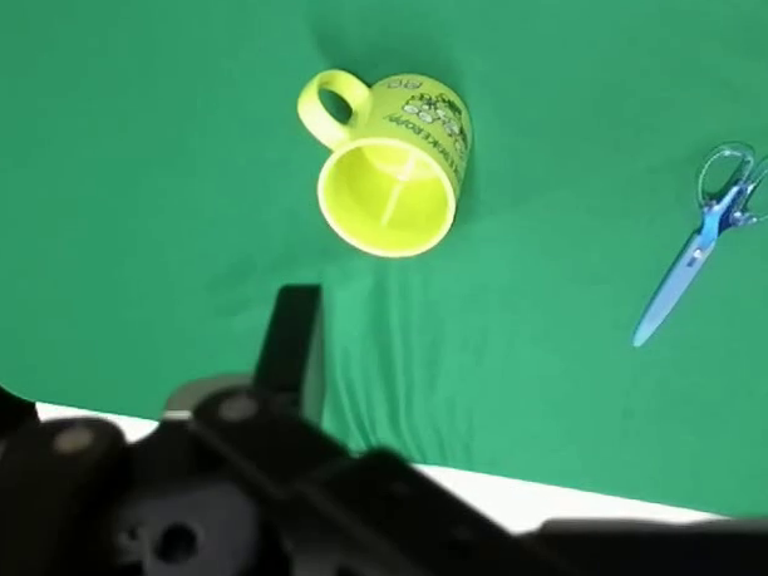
[request] If the scissors at x=764, y=175 got shoved away from the mug at x=402, y=141, would it move to the right from the camera's view?
[reply] Yes.
[request] A pointer held at the scissors at x=764, y=175 should indicate the mug at x=402, y=141. Which way in the image does it aim horizontally, right or left?
[reply] Left.
